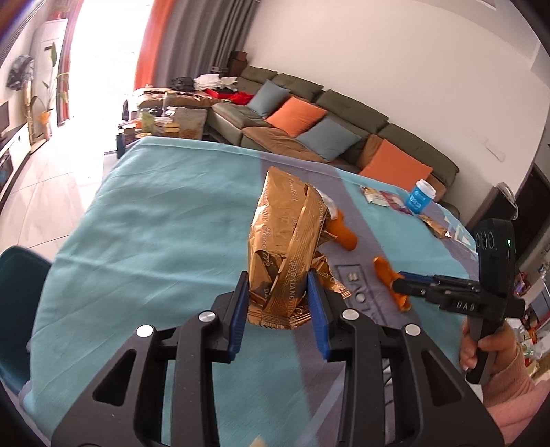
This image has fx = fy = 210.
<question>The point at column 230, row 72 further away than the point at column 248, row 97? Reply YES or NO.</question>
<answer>YES</answer>
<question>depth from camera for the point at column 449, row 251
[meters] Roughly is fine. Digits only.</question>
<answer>0.4</answer>
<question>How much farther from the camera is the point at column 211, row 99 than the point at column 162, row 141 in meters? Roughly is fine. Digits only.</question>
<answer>1.6</answer>
